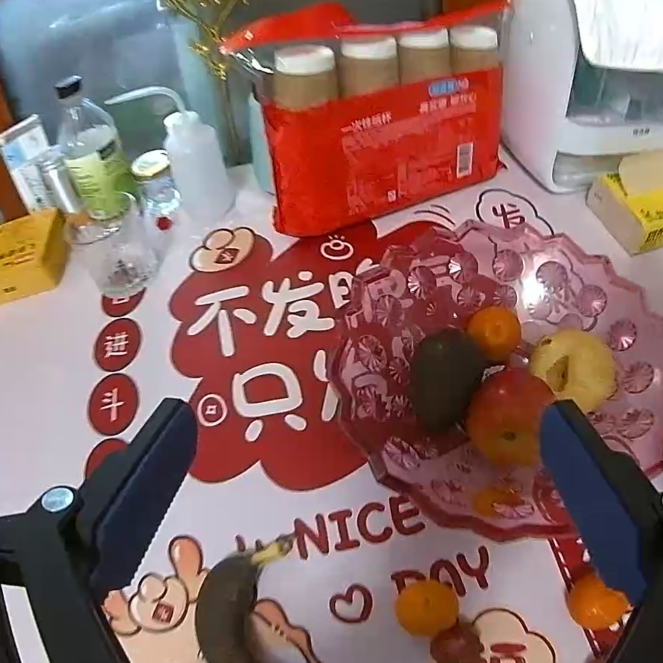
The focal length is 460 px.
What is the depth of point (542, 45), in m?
0.425
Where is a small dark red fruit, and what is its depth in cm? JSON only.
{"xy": [455, 646], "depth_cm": 21.2}
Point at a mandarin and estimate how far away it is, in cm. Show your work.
Pixel: (494, 332)
Edge pixels: (480, 309), (513, 352)
Apparent size = √((513 - 480)² + (352 - 309)²) = 54 px
True size ≈ 4.5 cm
Distance from the camera = focal length × true size / apparent size = 460 × 4.5 / 54 = 38.3 cm
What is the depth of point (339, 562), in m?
0.275
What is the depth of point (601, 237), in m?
0.488
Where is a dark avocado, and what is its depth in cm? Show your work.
Pixel: (440, 372)
Edge pixels: (420, 422), (465, 333)
Apparent size = √((465 - 420)² + (422 - 333)²) = 100 px
True size ≈ 7.3 cm
Distance from the camera = focal length × true size / apparent size = 460 × 7.3 / 100 = 33.6 cm
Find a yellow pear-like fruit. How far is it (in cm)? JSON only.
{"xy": [579, 368], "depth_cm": 30.3}
